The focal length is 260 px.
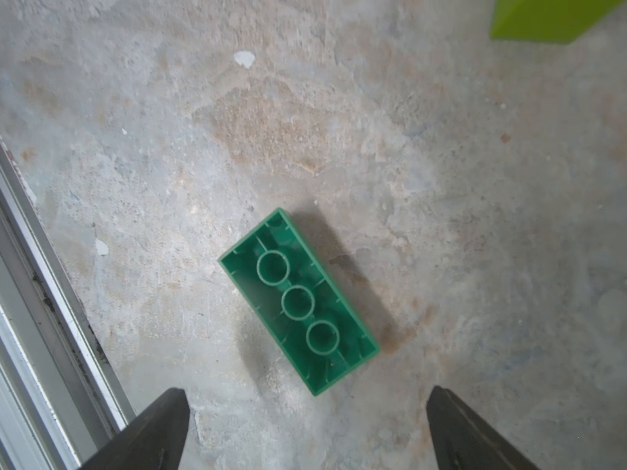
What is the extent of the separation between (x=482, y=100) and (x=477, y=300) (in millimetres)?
81

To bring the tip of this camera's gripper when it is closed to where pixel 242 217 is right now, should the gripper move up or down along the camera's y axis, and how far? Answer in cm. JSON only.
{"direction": "up", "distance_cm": 6.3}

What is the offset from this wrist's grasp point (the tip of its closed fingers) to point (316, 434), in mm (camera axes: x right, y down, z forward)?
(4, 36, 33)

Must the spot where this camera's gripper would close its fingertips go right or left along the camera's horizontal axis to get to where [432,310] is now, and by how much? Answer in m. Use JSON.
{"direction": "right", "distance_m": 0.057}

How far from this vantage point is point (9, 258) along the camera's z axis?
136mm

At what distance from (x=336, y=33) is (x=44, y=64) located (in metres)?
0.145

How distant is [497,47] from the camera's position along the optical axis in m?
0.117

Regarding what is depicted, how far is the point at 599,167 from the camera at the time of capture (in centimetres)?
11.5

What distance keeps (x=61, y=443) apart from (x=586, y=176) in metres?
0.279

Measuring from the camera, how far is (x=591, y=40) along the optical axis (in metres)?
0.114

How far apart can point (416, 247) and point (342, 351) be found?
5.4 cm

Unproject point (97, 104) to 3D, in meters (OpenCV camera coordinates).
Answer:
(-0.107, -0.060, 0.130)

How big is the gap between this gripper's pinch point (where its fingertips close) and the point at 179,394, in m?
0.044

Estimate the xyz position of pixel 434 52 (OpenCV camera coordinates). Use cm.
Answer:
(5.1, -7.3, 11.8)

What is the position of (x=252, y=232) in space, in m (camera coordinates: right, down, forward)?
(-0.024, 0.000, 0.102)

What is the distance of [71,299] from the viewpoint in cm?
13.4

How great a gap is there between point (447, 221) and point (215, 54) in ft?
0.422

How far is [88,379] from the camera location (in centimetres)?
13.4

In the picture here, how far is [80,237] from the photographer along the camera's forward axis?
0.132 m

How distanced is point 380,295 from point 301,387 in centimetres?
5.7

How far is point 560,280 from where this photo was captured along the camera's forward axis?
4.60 inches

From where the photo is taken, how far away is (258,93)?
125 millimetres
